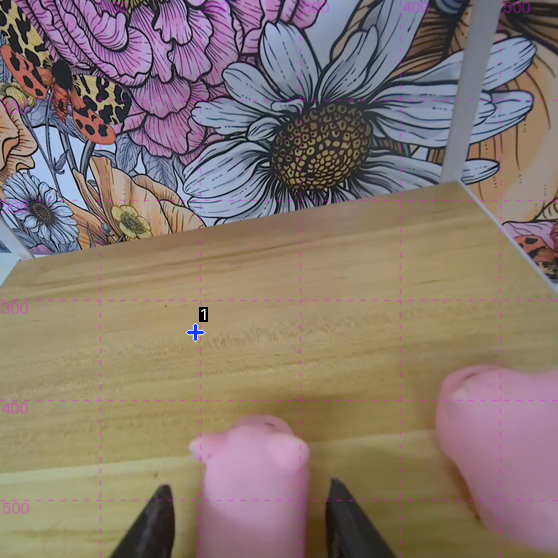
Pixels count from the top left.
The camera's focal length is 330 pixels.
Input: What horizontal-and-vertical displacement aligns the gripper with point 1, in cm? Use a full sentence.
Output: The offset is 2.4 cm to the left and 0.9 cm up.
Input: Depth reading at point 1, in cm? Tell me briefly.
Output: 15.7 cm, roughly.
